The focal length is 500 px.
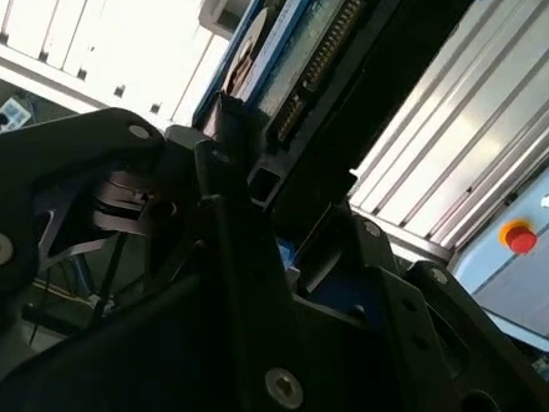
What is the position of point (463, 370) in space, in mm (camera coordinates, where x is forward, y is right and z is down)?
(104, 38, 33)

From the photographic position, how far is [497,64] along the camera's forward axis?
499mm

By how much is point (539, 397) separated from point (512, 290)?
0.582 m

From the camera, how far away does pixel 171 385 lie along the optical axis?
0.219ft

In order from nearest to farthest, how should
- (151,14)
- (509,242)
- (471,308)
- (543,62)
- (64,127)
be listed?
1. (64,127)
2. (471,308)
3. (151,14)
4. (543,62)
5. (509,242)

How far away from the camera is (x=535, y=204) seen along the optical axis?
0.549m

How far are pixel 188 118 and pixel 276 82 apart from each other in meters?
0.380

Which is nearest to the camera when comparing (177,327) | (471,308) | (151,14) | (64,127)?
(177,327)

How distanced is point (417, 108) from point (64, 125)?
0.473m

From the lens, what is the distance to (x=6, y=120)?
134.5cm

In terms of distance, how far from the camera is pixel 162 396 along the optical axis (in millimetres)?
65

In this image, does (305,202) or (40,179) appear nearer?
(40,179)

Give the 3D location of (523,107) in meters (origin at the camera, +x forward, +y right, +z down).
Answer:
(0.528, 0.259, -0.103)

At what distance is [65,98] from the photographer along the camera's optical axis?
488 millimetres

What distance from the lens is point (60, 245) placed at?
3.90 inches

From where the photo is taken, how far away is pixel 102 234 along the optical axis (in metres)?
0.109

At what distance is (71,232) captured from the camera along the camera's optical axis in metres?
0.101

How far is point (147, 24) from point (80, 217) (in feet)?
1.310

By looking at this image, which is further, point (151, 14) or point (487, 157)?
point (487, 157)

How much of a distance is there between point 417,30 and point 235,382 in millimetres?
86

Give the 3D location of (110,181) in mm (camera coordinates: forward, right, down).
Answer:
(104, -35, -5)

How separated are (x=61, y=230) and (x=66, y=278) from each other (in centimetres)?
169.6

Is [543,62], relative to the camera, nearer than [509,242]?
Yes
